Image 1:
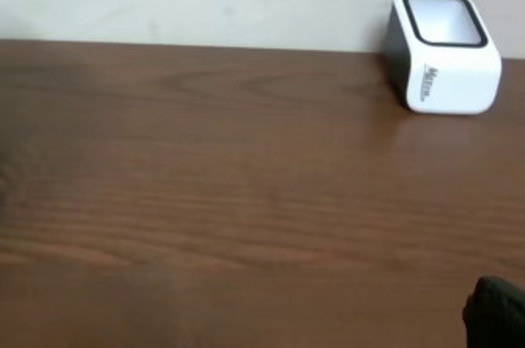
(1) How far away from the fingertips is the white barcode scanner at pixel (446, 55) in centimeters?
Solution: Around 44.8cm
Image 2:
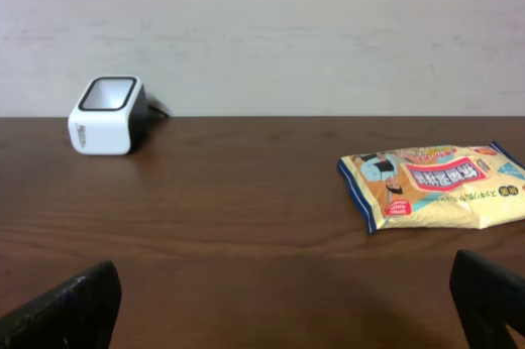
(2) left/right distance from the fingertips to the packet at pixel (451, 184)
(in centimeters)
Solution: Right: 19.6cm
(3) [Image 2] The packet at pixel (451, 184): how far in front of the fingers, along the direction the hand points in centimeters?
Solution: Around 25.6cm
